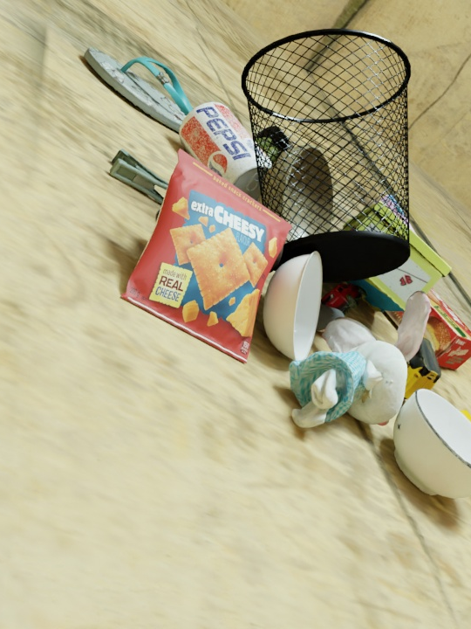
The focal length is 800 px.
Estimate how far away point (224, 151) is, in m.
0.994
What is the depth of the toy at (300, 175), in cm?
121.2
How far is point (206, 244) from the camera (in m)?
0.676
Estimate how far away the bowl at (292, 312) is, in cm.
77.5
